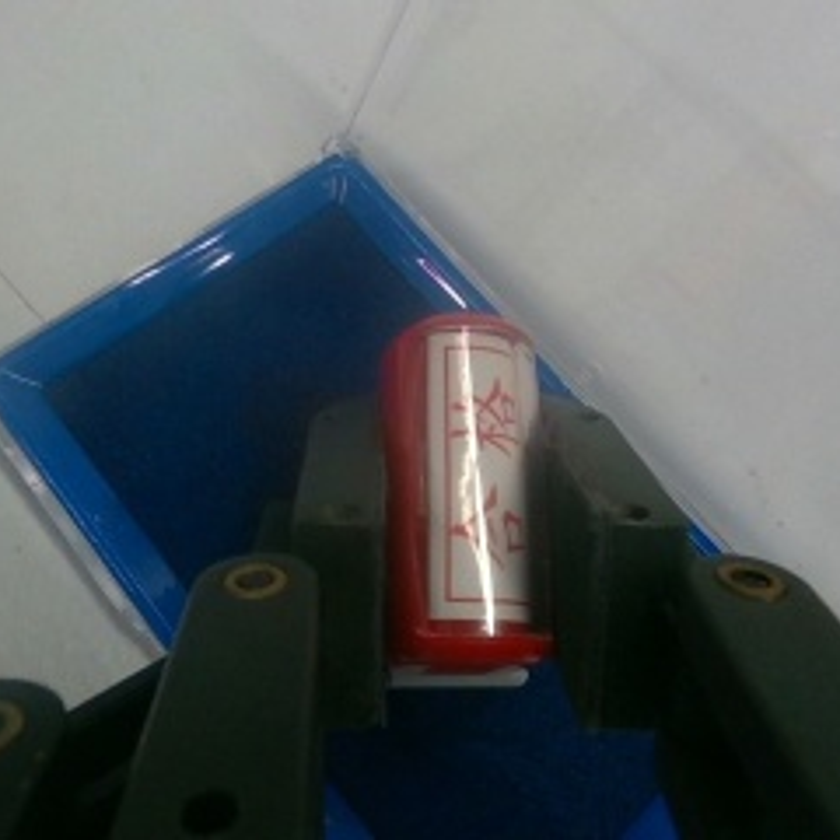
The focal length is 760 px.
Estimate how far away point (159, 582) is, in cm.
12.1
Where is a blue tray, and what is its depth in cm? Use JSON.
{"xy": [148, 404], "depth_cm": 13.2}
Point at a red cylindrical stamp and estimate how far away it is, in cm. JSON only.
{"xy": [456, 362], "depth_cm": 9.4}
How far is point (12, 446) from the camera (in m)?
0.127
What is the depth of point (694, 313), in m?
0.169
